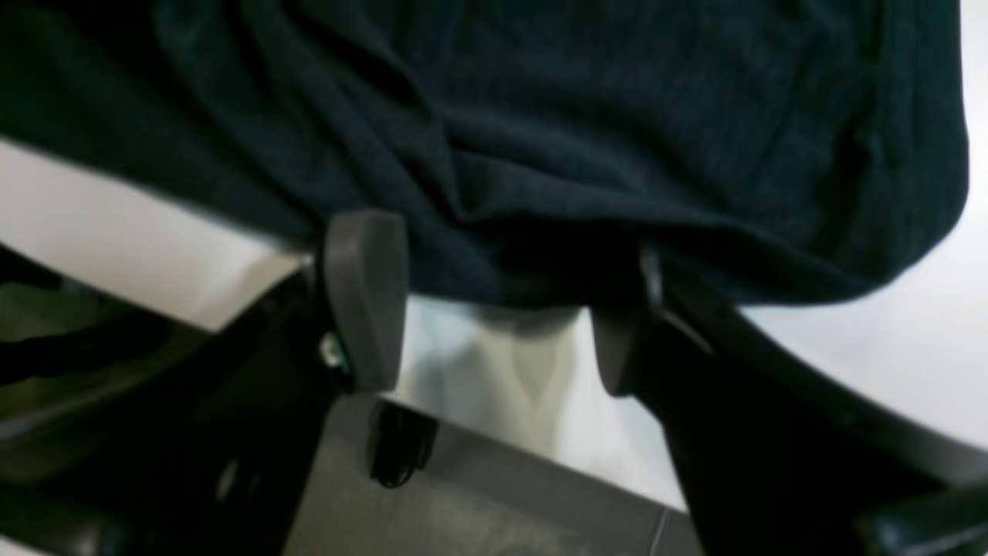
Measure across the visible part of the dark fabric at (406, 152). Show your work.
Real size ≈ 26.8 cm
Edges: (55, 152), (966, 152)
Size in pixels = 966 - 55 = 911 px
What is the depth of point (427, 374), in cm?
13.0
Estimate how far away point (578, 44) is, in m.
0.108
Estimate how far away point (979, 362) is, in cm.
10.7
